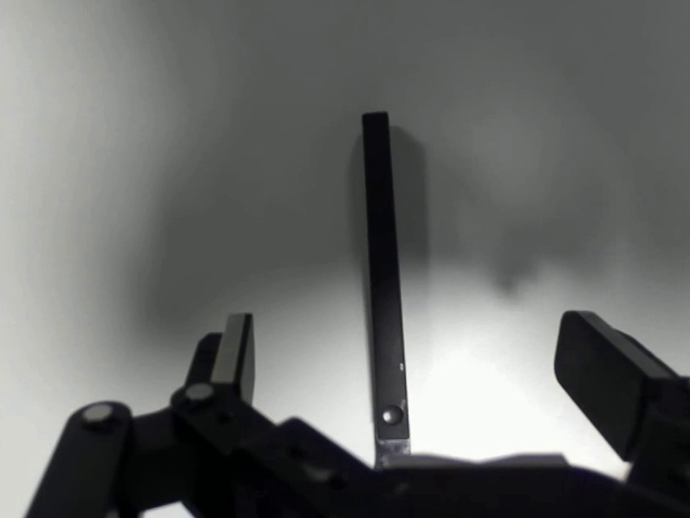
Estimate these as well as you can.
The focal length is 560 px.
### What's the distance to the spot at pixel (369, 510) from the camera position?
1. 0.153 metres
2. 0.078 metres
2. 0.078 metres

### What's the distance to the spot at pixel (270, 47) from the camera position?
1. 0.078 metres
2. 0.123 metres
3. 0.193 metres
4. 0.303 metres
3. 0.193 metres

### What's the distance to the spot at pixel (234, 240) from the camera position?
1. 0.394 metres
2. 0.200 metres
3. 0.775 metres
2. 0.200 metres

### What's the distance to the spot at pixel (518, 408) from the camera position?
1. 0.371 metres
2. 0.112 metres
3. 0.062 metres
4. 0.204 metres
4. 0.204 metres

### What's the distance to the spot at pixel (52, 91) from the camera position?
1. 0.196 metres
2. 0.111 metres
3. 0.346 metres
1. 0.196 metres

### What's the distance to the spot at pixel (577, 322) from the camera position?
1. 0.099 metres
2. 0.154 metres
2. 0.154 metres

